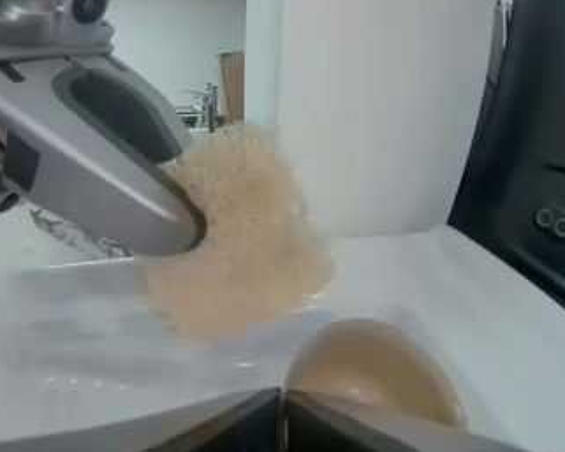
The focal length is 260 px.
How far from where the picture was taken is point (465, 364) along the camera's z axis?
0.472 feet

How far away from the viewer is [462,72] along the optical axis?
0.236 m

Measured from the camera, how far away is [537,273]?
247 mm

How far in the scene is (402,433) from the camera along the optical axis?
0.059 metres

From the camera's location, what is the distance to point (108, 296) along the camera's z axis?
0.606 ft

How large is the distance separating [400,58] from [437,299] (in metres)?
0.219

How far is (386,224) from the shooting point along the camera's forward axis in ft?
0.977

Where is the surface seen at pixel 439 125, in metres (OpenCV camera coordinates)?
(0.167, -0.112, 0.258)

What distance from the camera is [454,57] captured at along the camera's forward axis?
22.7 cm

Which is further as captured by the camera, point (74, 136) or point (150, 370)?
point (150, 370)

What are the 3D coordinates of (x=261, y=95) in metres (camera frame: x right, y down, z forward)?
(-0.022, -0.136, 0.268)

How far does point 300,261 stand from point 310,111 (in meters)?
0.163

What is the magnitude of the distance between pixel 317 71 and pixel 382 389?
0.238m

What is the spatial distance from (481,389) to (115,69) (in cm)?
28.1

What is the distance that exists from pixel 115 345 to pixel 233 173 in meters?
0.158

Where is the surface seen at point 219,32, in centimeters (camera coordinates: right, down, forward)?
(-75.4, -233.0, 284.7)

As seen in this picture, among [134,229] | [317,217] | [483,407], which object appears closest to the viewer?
[134,229]

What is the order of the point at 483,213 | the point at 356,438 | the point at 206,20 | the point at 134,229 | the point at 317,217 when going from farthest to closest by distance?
the point at 206,20 > the point at 483,213 > the point at 317,217 > the point at 134,229 > the point at 356,438

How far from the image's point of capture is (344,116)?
0.231m

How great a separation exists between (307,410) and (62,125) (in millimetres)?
131

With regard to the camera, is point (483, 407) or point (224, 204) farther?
point (483, 407)

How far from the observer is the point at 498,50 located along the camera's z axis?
0.285 m

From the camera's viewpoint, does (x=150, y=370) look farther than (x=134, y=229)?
Yes
